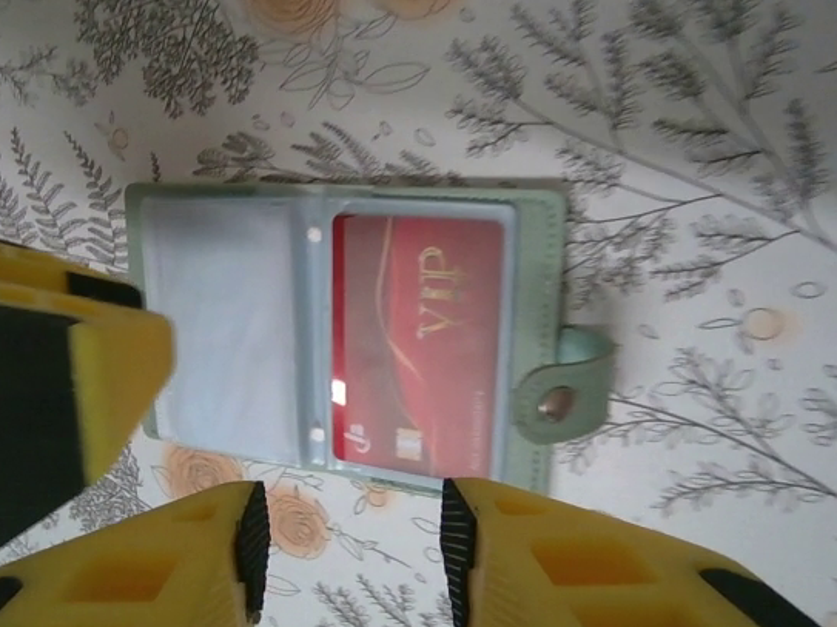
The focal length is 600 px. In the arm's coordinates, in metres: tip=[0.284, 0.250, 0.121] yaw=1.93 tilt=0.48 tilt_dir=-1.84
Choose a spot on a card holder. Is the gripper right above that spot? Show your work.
Card holder: at (369, 331)
Spot straight below the gripper: (477, 343)
Error right in the picture ≈ -0.035 m
Error up in the picture ≈ 0.000 m
Picture right, in the arm's axes = (cos(yaw), sin(yaw)) = (cos(1.93), sin(1.93)) = (-0.352, 0.936)
Picture up, in the arm's axes = (-sin(yaw), cos(yaw)) = (-0.936, -0.352)
Move = error right × picture right + error up × picture up = -0.035 × (-0.352, 0.936) + 0.000 × (-0.936, -0.352) = (0.012, -0.033) m
Goal = tip + move = (0.284, 0.250) + (0.012, -0.033) = (0.296, 0.217) m
Length of the move = √(0.012² + (-0.033)²) = 0.035 m
Lined up (within 0.02 m)? 0.035 ≥ 0.02, so no
